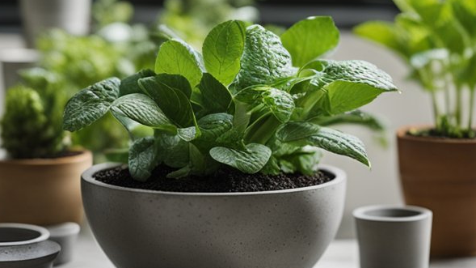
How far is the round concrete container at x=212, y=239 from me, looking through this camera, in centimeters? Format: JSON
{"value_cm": 145.3}
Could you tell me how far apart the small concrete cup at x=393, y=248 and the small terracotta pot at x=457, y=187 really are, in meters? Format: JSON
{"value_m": 0.172}
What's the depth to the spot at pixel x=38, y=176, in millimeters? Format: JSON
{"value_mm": 1697}
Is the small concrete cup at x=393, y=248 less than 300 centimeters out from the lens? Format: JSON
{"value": true}
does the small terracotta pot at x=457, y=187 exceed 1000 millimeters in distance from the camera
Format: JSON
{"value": true}
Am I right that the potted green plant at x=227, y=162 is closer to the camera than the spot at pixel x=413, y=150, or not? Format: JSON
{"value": true}
